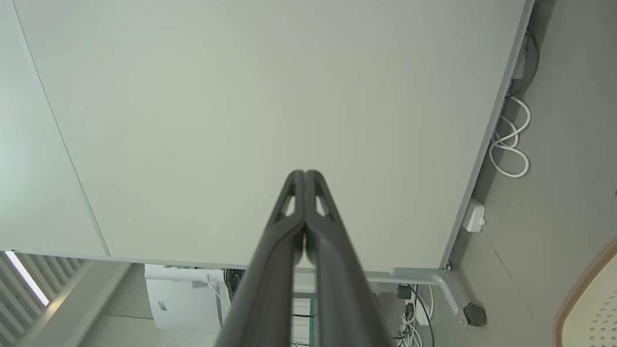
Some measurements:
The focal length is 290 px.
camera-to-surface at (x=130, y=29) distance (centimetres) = 62
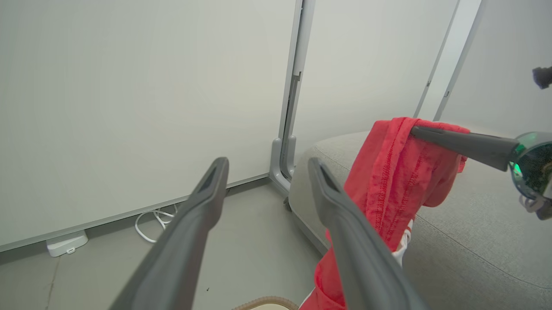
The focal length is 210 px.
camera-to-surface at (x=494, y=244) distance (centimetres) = 30
